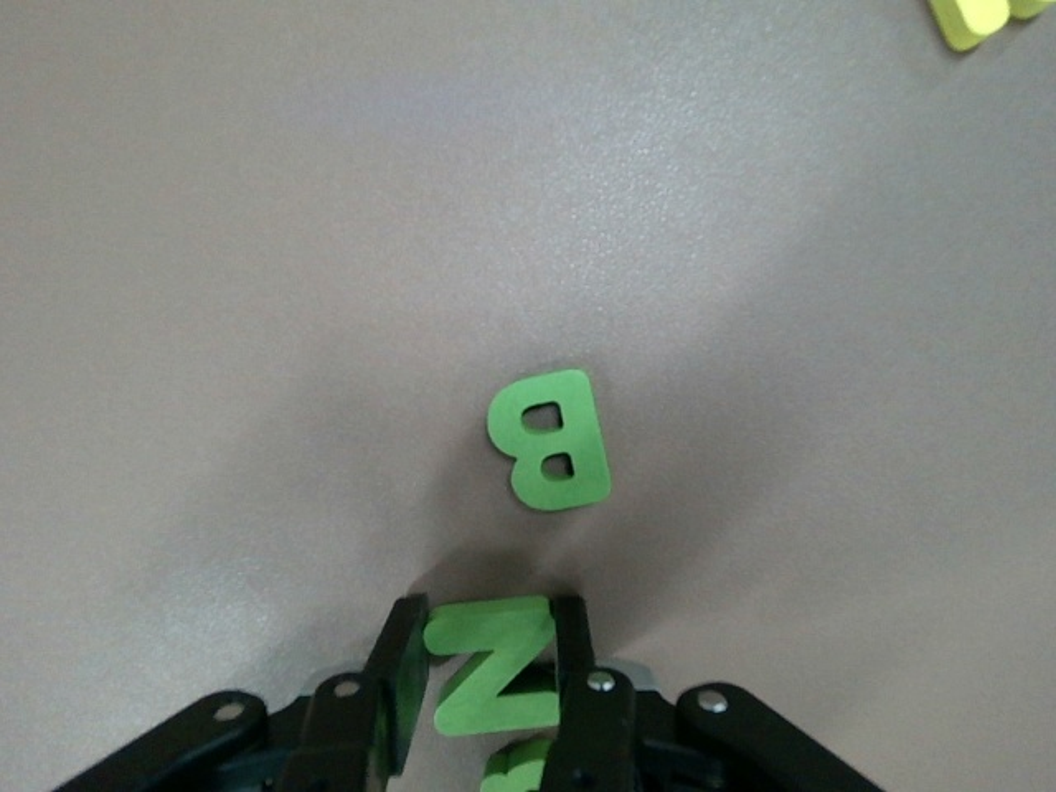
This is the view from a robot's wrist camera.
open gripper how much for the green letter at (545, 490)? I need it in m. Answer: 0.022 meters or so.
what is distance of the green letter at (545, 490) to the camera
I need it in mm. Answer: 146 millimeters or so.
